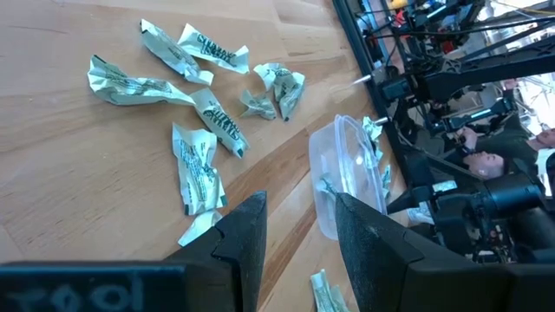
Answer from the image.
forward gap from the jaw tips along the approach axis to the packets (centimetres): 7.3
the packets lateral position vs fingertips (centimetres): 6.2 to the left
